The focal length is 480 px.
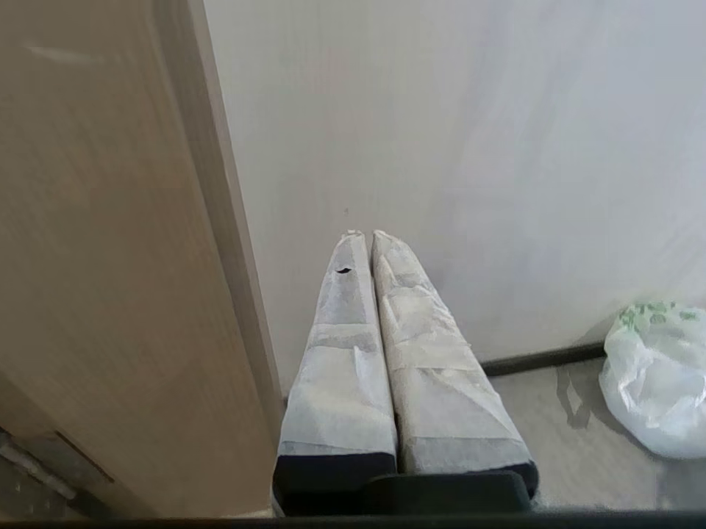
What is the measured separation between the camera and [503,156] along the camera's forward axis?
0.499 m

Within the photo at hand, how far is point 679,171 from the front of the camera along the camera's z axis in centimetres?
58.0

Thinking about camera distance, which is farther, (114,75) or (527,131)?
(527,131)

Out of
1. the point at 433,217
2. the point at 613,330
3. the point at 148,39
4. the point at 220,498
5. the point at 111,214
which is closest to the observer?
the point at 148,39

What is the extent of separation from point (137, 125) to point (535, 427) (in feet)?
2.603

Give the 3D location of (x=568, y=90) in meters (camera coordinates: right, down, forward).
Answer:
(0.200, -0.162, 0.458)

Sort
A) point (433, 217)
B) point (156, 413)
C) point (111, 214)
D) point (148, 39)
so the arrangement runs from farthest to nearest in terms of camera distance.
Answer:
point (433, 217) > point (156, 413) > point (111, 214) > point (148, 39)

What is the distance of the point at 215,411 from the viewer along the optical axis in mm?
443

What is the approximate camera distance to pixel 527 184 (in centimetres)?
53.8

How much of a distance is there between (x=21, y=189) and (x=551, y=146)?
467mm

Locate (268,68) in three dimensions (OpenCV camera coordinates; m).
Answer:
(-0.066, -0.153, 0.375)

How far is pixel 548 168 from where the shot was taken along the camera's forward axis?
528 millimetres

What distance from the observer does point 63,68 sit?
19.7 cm

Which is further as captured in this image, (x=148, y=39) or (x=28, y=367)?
(x=28, y=367)

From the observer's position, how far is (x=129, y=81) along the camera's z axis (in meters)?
0.210

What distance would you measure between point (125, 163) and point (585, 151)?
46.4 centimetres

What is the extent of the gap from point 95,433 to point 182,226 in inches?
10.15

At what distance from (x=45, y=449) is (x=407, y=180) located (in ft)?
1.435

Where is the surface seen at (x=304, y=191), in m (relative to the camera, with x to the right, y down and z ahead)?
(-0.048, -0.072, 0.474)

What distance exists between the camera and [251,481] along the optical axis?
59.3cm

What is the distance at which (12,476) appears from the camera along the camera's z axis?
421 millimetres

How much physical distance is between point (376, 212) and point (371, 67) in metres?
0.163

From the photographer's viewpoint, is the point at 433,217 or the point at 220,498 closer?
the point at 433,217
